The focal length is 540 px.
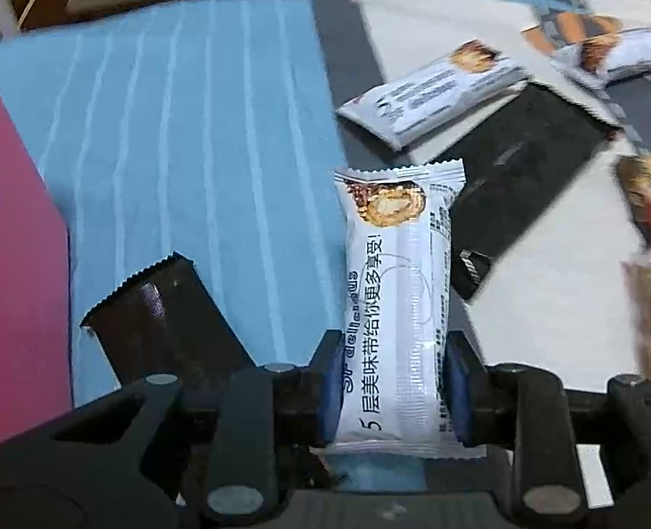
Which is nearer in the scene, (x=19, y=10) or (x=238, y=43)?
(x=238, y=43)

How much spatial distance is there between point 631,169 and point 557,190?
47 millimetres

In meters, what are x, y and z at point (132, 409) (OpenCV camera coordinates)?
(-0.035, 0.026, 0.091)

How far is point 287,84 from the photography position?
298 mm

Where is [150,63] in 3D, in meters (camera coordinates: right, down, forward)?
(-0.113, -0.124, 0.315)

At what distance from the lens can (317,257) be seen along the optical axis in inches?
9.49

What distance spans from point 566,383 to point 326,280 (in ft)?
0.36

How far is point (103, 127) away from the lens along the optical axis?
28.7 centimetres

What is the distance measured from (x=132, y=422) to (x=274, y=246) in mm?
161

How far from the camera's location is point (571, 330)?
0.21 meters

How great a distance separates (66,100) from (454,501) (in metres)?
0.33

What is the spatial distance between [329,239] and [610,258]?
13.2cm

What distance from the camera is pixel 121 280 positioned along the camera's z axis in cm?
24.0

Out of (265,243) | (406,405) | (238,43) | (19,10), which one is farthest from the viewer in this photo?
(19,10)

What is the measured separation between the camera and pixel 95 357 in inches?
8.72

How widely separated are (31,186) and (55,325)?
0.06 metres

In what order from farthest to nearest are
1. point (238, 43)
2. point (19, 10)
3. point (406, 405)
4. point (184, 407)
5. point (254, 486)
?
point (19, 10), point (238, 43), point (406, 405), point (184, 407), point (254, 486)

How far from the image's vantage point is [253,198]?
259 millimetres

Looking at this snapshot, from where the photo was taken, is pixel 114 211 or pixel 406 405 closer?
pixel 406 405

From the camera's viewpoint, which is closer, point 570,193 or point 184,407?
point 184,407

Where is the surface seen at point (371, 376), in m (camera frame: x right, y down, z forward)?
(0.012, 0.030, 0.143)

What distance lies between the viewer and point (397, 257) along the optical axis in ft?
0.52

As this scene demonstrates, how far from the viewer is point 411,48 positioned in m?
0.31
